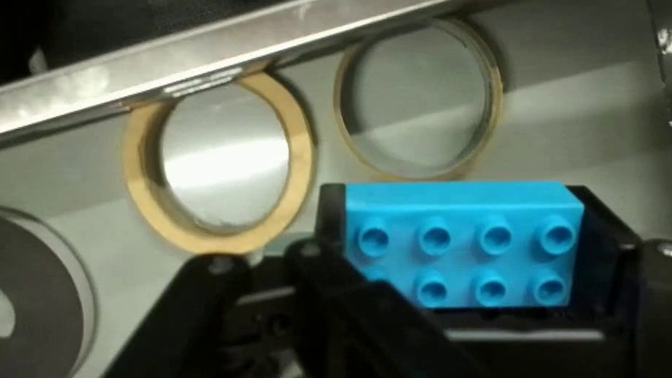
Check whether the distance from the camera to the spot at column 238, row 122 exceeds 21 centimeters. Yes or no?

yes

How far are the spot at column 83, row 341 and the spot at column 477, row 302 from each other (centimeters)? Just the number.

28.4

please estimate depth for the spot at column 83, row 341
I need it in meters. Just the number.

0.343

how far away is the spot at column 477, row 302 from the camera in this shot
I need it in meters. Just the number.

0.149

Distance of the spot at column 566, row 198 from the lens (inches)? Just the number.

5.9

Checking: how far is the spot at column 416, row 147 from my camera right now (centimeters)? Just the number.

32.0

